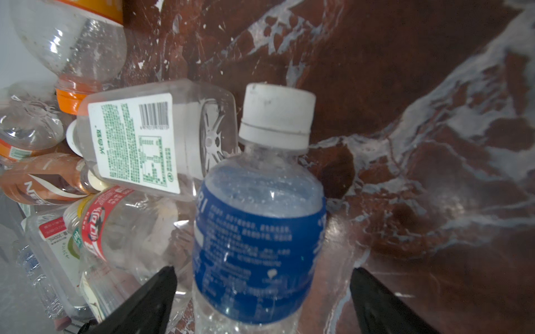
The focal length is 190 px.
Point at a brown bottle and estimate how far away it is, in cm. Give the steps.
Location: (53, 179)
Opposite edges: (48, 154), (56, 204)
Size in pixels = sqrt((56 - 48)^2 + (204 - 154)^2) = 51 px
Actual size: about 5.3 cm
Distance from the camera = focal length * actual size / size in pixels = 190 * 5.3 / 51 = 19.7 cm
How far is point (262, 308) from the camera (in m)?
0.075
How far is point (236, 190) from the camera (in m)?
0.076
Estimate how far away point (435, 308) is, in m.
0.097
